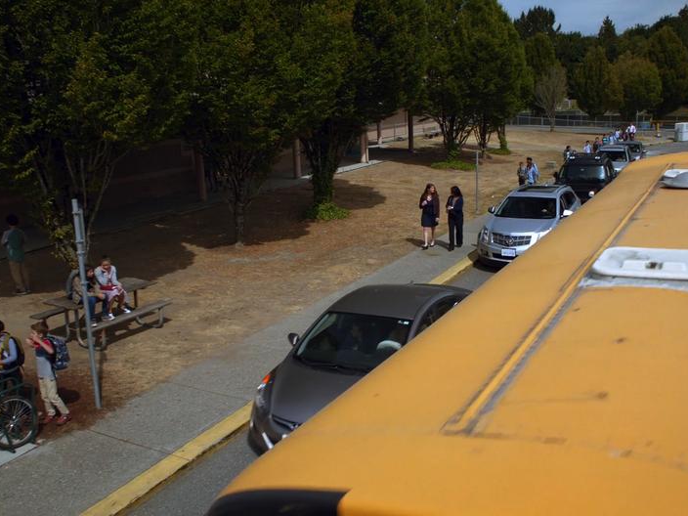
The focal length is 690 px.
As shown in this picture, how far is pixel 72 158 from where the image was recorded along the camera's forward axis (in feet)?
41.3

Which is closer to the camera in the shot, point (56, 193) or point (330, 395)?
point (330, 395)

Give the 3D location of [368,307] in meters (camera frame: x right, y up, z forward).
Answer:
(0.30, -0.60, 8.42)

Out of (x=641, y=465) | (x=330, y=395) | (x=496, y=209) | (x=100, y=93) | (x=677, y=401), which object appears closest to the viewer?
(x=641, y=465)

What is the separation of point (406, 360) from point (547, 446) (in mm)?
1388

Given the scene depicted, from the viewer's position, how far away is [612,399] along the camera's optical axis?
2.62 meters

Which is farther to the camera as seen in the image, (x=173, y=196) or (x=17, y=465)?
(x=173, y=196)

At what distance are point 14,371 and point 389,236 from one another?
1203 centimetres

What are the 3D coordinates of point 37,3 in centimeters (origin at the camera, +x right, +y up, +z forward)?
(-478, 397, 1092)

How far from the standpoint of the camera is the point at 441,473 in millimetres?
2292

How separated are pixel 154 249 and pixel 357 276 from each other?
5761mm

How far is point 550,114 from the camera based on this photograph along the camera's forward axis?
5727cm

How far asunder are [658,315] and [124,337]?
958 centimetres

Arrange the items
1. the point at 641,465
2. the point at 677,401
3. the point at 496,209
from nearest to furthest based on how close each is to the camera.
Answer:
the point at 641,465 → the point at 677,401 → the point at 496,209

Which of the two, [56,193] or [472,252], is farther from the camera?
[472,252]

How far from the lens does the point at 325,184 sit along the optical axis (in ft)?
69.1

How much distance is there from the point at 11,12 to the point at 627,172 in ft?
31.9

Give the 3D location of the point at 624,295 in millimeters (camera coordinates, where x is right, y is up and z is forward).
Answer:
(1549, -207, 3786)

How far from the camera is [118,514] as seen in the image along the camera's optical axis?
6.63 m

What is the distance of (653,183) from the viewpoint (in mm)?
7922

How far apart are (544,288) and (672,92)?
66489 millimetres

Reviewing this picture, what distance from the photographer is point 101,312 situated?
11762 millimetres

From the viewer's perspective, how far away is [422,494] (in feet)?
7.21
